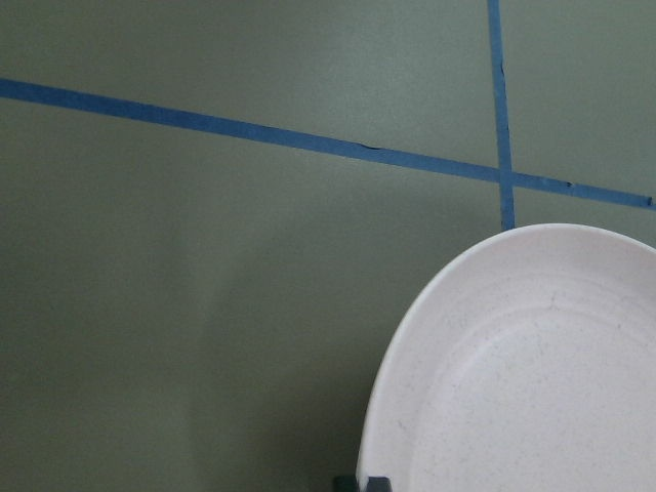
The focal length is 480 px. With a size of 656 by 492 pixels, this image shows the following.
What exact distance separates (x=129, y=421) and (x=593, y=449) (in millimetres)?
210

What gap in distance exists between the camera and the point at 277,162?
0.259 m

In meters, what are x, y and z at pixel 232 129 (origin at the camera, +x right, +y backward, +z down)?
(-0.052, -0.257, -0.064)

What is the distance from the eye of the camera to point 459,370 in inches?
8.10

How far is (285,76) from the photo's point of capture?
0.897 ft

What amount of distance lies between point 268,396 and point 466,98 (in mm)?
220

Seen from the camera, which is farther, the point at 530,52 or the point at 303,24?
the point at 530,52

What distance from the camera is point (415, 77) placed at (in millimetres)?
301

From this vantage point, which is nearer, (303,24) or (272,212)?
(272,212)

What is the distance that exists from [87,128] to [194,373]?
0.131 metres

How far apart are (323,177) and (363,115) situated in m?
0.049

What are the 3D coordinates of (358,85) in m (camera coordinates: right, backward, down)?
(0.018, -0.287, -0.098)

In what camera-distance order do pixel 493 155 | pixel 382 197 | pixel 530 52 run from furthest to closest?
pixel 530 52, pixel 493 155, pixel 382 197

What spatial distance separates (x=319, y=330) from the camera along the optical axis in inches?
9.65

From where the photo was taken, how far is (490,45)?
326mm

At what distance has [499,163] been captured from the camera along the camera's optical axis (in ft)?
1.000

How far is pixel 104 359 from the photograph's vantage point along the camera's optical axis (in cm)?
21.4

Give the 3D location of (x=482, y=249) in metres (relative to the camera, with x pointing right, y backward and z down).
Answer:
(0.064, -0.199, 0.000)

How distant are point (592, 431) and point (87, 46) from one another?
311 mm

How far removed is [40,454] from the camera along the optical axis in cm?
19.8

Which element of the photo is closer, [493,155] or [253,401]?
[253,401]

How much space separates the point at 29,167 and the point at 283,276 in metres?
0.130

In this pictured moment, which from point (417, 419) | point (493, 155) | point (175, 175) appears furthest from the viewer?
point (493, 155)
